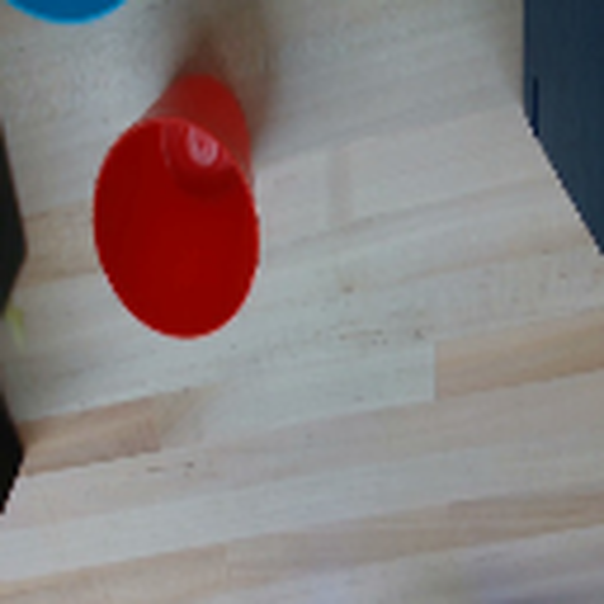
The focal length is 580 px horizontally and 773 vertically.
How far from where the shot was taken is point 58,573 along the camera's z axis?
45.7cm

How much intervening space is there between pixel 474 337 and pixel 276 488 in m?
0.163

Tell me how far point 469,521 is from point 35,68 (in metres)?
0.365

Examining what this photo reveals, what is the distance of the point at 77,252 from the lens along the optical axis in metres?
0.356

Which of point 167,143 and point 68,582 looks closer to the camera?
point 167,143

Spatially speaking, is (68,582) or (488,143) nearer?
(488,143)

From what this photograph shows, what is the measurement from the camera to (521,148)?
0.332 m

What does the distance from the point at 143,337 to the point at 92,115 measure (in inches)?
4.30

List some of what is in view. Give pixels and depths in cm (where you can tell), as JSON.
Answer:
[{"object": "book", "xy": [573, 96]}, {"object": "red cup", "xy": [176, 219], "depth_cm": 32.0}]

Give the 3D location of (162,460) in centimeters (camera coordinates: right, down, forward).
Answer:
(-10.0, 8.5, 41.6)

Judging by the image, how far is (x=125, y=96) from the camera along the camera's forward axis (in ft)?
1.055

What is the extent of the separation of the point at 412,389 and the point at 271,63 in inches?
7.29

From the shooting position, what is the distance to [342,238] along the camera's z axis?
1.157 feet

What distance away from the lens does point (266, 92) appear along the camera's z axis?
1.050 ft

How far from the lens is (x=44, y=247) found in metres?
0.355

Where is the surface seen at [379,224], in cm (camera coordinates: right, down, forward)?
(4.6, -3.4, 34.9)

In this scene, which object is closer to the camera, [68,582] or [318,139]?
[318,139]

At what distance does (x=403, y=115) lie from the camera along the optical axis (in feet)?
1.067
